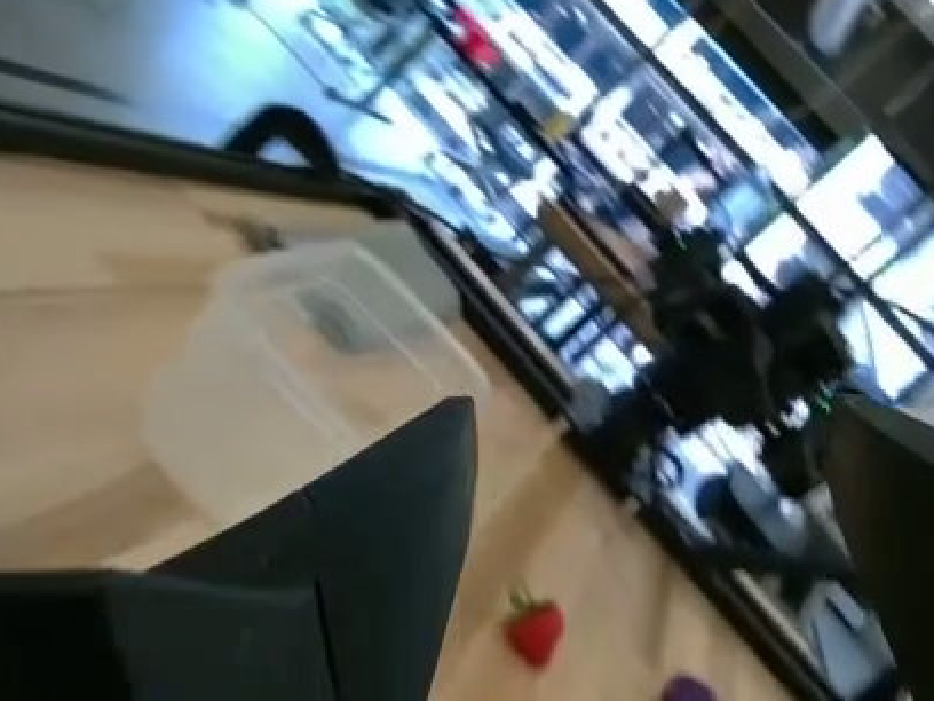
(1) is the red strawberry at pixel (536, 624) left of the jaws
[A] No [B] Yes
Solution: B
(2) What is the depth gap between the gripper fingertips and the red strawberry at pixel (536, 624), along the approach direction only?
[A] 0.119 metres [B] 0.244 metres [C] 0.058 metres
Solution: B
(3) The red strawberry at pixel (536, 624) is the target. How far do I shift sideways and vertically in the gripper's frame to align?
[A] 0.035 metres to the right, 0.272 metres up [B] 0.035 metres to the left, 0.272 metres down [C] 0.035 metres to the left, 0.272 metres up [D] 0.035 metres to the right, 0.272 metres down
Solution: B
